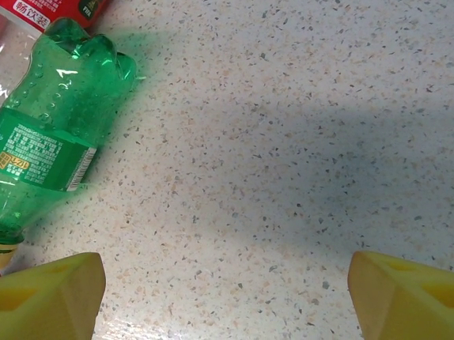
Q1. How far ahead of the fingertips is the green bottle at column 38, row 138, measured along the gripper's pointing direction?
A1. 92 mm.

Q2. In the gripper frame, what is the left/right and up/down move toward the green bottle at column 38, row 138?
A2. Left by 106 mm, up by 2 mm.

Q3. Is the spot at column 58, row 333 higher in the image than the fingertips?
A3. No.

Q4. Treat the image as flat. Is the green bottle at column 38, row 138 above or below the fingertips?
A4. Above.

